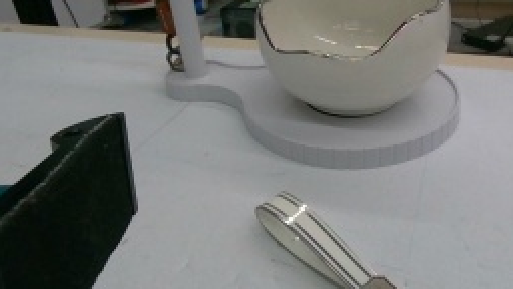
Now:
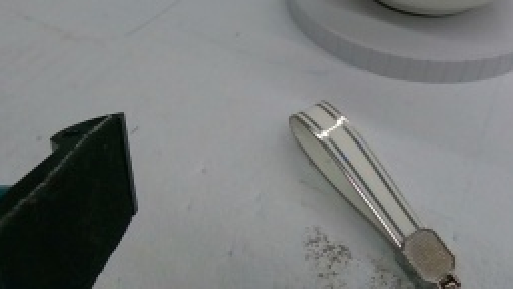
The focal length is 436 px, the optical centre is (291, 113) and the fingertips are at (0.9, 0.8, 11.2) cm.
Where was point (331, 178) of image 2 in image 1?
[297, 253]
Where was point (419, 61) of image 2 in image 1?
[357, 150]
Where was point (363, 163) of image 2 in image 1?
[320, 233]
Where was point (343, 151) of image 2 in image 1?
[304, 227]
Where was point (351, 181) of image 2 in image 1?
[313, 250]
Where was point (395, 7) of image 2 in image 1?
[334, 113]
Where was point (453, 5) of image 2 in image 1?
[377, 103]
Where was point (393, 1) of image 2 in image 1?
[331, 108]
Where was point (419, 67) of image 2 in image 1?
[358, 155]
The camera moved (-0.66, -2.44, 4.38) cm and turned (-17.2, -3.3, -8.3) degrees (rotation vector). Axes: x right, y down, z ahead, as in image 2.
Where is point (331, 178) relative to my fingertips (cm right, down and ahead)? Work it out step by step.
Match in image 1: (297, 253)
Lens distortion: small
With the camera's turn undone = (297, 253) rotated by (17.2, 3.3, 8.3) degrees = (311, 119)
Shift in y = 119 - 178 = -59 px
Pixels from centre = 119 - 113 = 6 px
Depth = (focal length * move down - pixels from centre * move ahead) / shift = (436 * (-2.44) - 6 * 4.38) / (-59) = (-1063.84 - 26.28) / (-59) = -1090.12 / (-59) = 18.5 cm
Right of the camera = (x - centre x) * depth / focal length = (331 - 291) * 18.5 / 436 = 1.7 cm
Down from the camera = (y - centre y) * depth / focal length = (178 - 113) * 18.5 / 436 = 2.8 cm
Offset = (right, down, depth) - fingertips = (1.7, 2.8, 18.5) - (0.9, 0.8, 11.2) = (0.8, 2.0, 7.3) cm
Between the fingers? no
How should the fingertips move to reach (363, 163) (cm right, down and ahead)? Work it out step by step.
Match in image 1: (320, 233)
Lens distortion: small
With the camera's turn undone = (320, 233) rotated by (17.2, 3.3, 8.3) degrees = (336, 104)
Shift in y = 104 - 163 = -59 px
Pixels from centre = 104 - 113 = -9 px
Depth = (focal length * move down - pixels from centre * move ahead) / shift = (436 * (-2.44) - (-9) * 4.38) / (-59) = (-1063.84 - (-39.42)) / (-59) = -1024.42 / (-59) = 17.4 cm
Right of the camera = (x - centre x) * depth / focal length = (363 - 291) * 17.4 / 436 = 2.9 cm
Down from the camera = (y - centre y) * depth / focal length = (163 - 113) * 17.4 / 436 = 2.0 cm
Offset = (right, down, depth) - fingertips = (2.9, 2.0, 17.4) - (0.9, 0.8, 11.2) = (2.0, 1.2, 6.2) cm
Between the fingers? no
